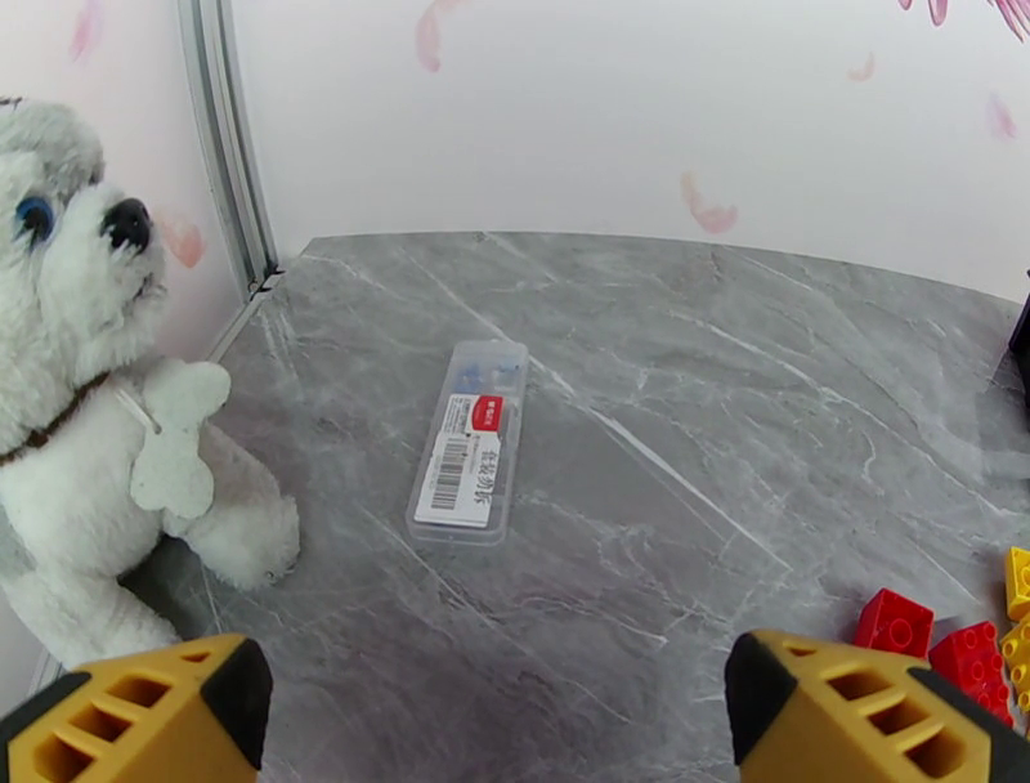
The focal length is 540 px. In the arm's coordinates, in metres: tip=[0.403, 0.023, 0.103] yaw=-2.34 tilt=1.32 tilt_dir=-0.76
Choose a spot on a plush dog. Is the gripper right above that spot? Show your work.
Plush dog: pixel (76, 425)
Where the gripper would land: (515, 759)
Error right in the picture ≈ -0.133 m
Error up in the picture ≈ 0.056 m
Picture right, in the arm's axes = (cos(yaw), sin(yaw)) = (cos(-2.34), sin(-2.34)) = (-0.696, -0.718)
Picture up, in the arm's axes = (-sin(yaw), cos(yaw)) = (0.718, -0.696)
Move = error right × picture right + error up × picture up = -0.133 × (-0.696, -0.718) + 0.056 × (0.718, -0.696) = (0.133, 0.057) m
Target = tip + move = (0.403, 0.023) + (0.133, 0.057) = (0.536, 0.080) m
Length of the move = √(0.133² + 0.057²) = 0.145 m
Lined up (within 0.02 m)? 0.145 ≥ 0.02, so no
